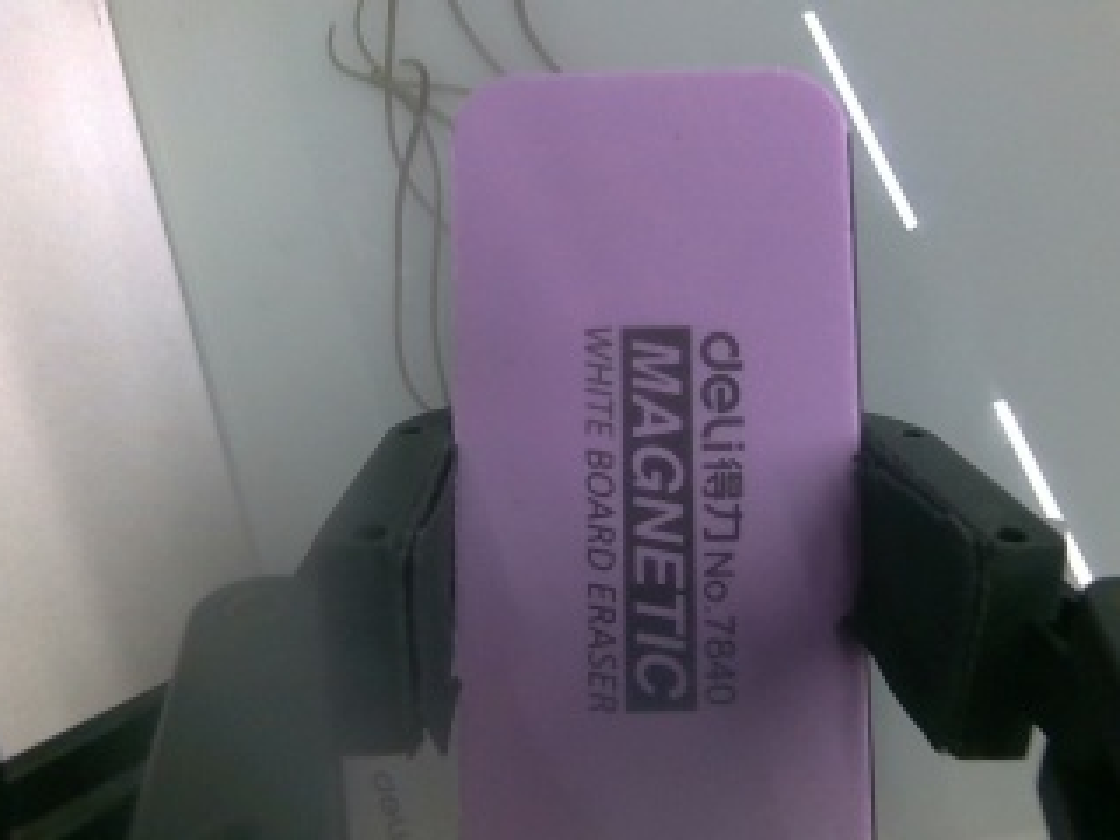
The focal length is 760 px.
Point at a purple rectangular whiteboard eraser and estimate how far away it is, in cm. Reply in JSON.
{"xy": [663, 670], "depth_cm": 7.7}
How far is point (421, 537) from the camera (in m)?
0.069
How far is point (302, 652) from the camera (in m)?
0.059
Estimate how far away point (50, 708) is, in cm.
11.9
